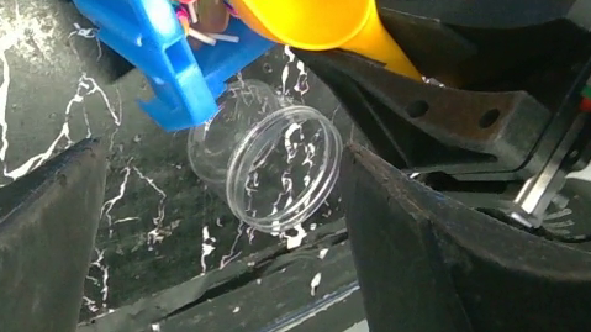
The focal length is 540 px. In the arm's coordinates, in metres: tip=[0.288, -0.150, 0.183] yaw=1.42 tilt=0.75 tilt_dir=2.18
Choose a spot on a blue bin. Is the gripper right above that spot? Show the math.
Blue bin: pixel (196, 85)
Where the gripper would land: (44, 20)
Gap right in the picture ≈ 0.024 m
Gap up in the picture ≈ -0.003 m
Picture right, in the arm's axes = (cos(yaw), sin(yaw)) = (cos(1.42), sin(1.42)) = (0.150, 0.989)
Picture up, in the arm's axes = (-sin(yaw), cos(yaw)) = (-0.989, 0.150)
Move = gap right * picture right + gap up * picture up = 0.024 * (0.150, 0.989) + (-0.003) * (-0.989, 0.150) = (0.007, 0.023) m
Target = tip + move = (0.288, -0.150) + (0.007, 0.023) = (0.295, -0.127) m
Distance to move = sqrt(0.007^2 + 0.023^2) = 0.024 m
Lined up (within 0.02 m)? 0.024 >= 0.02, so no
